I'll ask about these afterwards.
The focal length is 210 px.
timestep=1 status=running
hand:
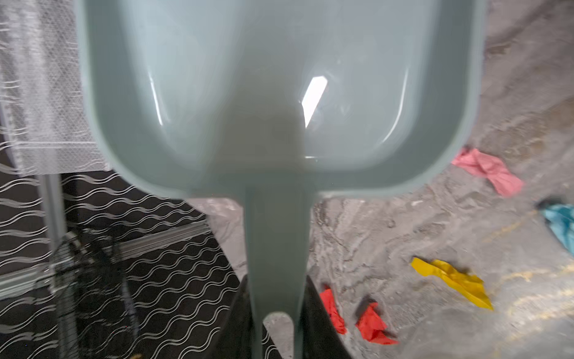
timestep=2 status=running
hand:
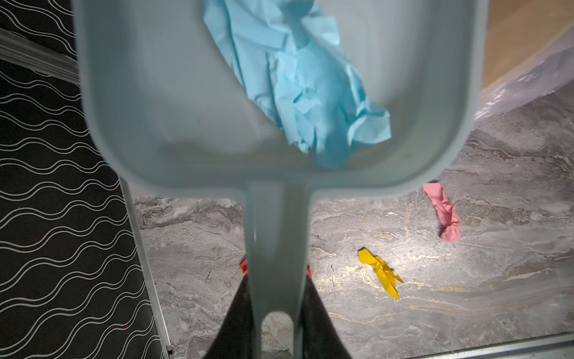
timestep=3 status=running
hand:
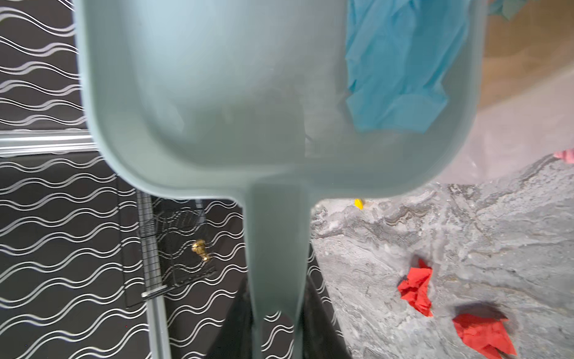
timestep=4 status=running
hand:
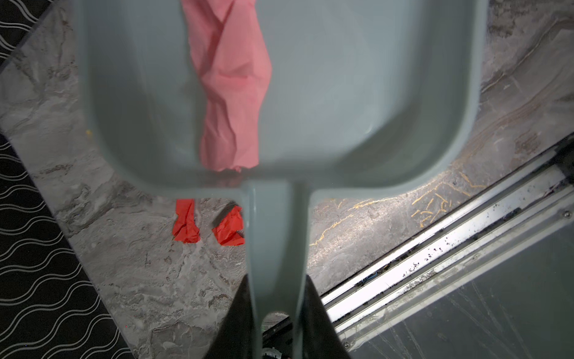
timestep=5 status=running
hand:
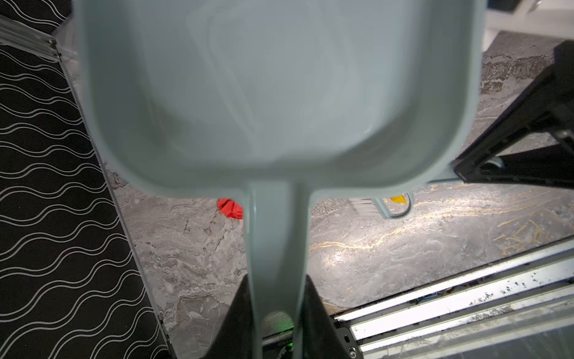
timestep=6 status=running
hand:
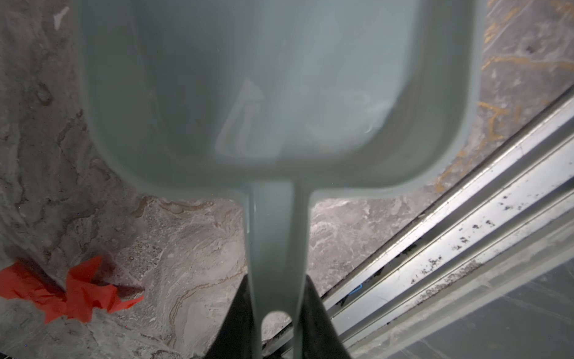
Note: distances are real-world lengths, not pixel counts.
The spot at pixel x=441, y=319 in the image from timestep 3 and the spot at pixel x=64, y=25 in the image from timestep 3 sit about 73.7 cm from each other.
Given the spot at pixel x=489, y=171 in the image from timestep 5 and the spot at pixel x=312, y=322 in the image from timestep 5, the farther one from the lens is the spot at pixel x=489, y=171 in the image from timestep 5.
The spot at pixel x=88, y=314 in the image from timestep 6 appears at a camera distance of 18.7 cm.
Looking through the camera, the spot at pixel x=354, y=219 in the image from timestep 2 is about 39.5 cm away.
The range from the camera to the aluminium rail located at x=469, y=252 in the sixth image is 15.2 cm.
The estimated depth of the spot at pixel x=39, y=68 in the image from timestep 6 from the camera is 12.1 cm.
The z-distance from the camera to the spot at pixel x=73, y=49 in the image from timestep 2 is 41.7 cm.
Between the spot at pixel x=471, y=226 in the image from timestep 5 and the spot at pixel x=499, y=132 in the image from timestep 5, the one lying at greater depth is the spot at pixel x=471, y=226 in the image from timestep 5.
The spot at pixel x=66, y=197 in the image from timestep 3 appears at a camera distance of 42.9 cm.
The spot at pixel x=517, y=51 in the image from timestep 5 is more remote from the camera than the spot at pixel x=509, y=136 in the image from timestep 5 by 12.6 cm.
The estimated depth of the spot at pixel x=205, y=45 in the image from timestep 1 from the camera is 6.8 cm.
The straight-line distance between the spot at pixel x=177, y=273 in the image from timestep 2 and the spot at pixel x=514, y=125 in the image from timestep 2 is 68.0 cm.
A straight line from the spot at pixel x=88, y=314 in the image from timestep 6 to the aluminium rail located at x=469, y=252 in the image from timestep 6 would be 31.8 cm long.
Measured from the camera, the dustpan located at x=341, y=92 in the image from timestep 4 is 7.9 cm away.
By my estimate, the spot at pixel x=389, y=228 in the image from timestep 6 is 15.0 cm from the camera.
